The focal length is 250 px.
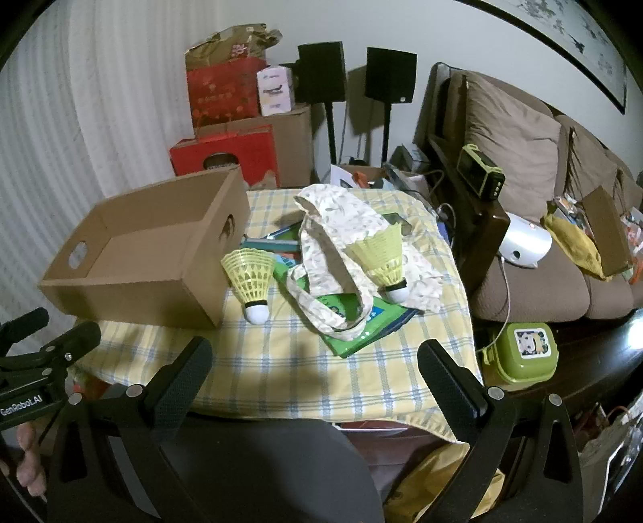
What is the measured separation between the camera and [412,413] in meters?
0.195

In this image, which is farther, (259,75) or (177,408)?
(259,75)

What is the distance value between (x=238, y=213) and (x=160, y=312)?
0.180 metres

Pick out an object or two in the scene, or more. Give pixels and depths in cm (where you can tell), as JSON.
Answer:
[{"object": "yellow checked tablecloth", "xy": [289, 362], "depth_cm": 23.4}, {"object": "brown sofa", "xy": [534, 169]}, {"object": "floral cloth bag", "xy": [333, 249], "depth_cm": 27.9}, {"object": "open brown cardboard box", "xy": [132, 297], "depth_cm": 21.4}, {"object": "green lidded container", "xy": [522, 350]}]

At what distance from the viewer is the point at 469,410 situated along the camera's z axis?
5.7 centimetres

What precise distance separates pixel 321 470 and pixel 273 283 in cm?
22.2

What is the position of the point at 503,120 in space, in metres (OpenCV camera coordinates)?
(0.683, -0.531, 0.581)

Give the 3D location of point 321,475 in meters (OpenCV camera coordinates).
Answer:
(0.005, 0.177, 0.155)

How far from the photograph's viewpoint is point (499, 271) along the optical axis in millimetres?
526

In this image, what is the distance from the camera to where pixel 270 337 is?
0.838ft

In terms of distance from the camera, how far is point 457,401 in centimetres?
6.5

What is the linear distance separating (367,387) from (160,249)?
1.241 feet

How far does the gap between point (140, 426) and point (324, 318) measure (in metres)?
0.210

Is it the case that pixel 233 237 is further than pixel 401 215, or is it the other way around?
pixel 401 215

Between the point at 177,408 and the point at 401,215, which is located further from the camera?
the point at 401,215

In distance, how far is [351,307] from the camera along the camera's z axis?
0.848 ft

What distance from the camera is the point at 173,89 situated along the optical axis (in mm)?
511

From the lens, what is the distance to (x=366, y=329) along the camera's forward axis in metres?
0.240
